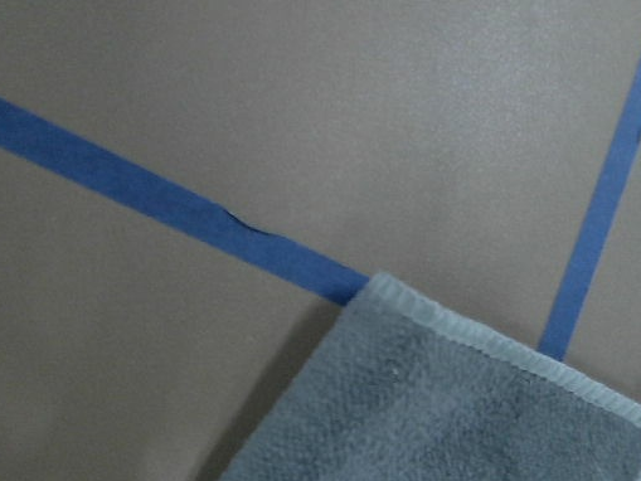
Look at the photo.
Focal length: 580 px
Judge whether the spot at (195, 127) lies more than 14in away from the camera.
No
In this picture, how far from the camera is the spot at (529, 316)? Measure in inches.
Approximately 6.7in
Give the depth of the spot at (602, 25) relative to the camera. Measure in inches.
Approximately 7.2in
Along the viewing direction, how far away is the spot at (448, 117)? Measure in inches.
Approximately 6.6in
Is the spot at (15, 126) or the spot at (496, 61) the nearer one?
The spot at (15, 126)
